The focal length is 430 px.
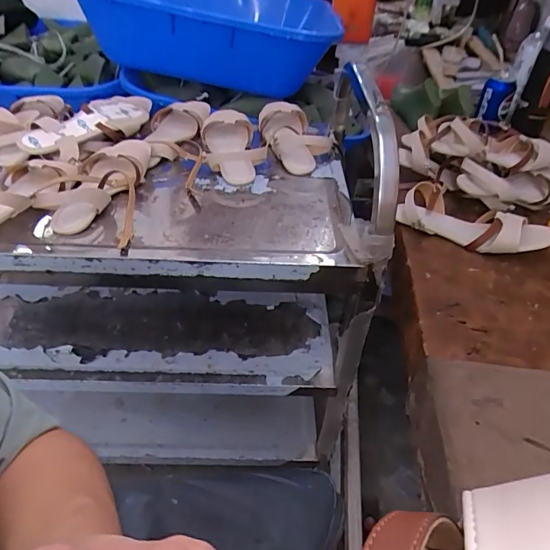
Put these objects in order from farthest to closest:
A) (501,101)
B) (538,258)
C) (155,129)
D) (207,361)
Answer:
(501,101) → (155,129) → (207,361) → (538,258)

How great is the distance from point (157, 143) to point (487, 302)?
0.583 meters

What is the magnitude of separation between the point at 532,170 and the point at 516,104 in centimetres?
31.8

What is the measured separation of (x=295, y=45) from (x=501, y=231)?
63.7 centimetres

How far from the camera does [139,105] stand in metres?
0.825

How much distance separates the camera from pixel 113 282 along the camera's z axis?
577mm

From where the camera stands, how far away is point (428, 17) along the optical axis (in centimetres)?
212.4

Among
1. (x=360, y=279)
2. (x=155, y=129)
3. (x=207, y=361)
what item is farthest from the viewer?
(x=155, y=129)

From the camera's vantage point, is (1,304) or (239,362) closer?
(239,362)

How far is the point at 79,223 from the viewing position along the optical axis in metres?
0.600

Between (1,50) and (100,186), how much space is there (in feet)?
2.968

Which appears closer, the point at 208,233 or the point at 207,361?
the point at 208,233

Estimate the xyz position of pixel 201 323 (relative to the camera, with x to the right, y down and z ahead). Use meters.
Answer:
(-0.149, 0.098, 0.872)

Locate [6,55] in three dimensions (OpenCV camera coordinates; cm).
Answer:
(-72.2, -59.0, 115.6)

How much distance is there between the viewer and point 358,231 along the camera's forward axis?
0.594 m

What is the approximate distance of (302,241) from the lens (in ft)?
1.961

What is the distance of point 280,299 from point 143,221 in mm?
323

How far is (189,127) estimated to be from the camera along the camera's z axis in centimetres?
82.9

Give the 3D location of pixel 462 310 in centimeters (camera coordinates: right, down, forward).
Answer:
(24.4, 4.6, 56.1)

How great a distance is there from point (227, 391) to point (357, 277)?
1.051 feet

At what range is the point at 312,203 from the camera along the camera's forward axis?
2.232ft

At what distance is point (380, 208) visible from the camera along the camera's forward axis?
56.6 cm

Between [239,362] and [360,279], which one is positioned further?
[239,362]
